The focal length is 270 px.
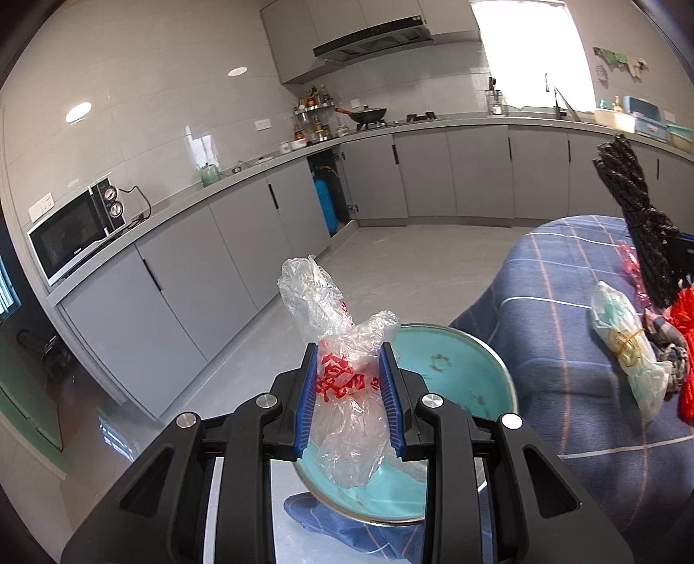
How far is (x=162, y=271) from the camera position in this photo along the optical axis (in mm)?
897

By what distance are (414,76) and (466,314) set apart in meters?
2.264

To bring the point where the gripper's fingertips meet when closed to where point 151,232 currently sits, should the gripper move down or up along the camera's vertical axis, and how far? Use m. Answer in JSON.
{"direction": "up", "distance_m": 0.242}

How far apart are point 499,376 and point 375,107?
2.512m

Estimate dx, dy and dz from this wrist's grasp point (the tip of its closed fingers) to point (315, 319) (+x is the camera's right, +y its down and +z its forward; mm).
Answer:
(-18, -15, 25)

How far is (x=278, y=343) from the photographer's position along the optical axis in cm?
126.7

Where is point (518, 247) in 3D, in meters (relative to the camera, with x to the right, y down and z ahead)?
(0.270, -0.060, 0.360)

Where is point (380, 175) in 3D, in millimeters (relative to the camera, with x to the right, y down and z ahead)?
(248, -827, 1893)

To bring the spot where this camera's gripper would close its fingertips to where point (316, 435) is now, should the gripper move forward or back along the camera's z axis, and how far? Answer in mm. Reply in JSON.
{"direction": "back", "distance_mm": 24}

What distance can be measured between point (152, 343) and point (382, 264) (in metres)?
1.351

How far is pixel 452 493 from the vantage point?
41 millimetres

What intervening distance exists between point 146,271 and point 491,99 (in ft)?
8.231

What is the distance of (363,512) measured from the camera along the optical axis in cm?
15.0

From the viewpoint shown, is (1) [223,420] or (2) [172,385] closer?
(1) [223,420]

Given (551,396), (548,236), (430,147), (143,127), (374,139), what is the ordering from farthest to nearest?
(374,139) → (430,147) → (143,127) → (548,236) → (551,396)

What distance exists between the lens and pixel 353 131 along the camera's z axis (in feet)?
6.652

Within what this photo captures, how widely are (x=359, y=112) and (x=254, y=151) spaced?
0.885 m

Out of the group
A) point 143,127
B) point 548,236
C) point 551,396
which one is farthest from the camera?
point 143,127

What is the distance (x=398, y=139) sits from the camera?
1.659 metres

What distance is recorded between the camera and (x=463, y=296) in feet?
4.059

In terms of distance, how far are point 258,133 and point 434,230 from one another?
1.612 meters

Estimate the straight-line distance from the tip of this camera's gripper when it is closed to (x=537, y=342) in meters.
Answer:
0.204

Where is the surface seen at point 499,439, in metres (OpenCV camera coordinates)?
(0.043, 0.043, 0.057)

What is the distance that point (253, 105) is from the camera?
1.751 metres

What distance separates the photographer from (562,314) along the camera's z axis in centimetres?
22.6

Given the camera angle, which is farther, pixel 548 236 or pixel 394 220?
pixel 394 220

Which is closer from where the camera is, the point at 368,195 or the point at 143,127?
the point at 143,127
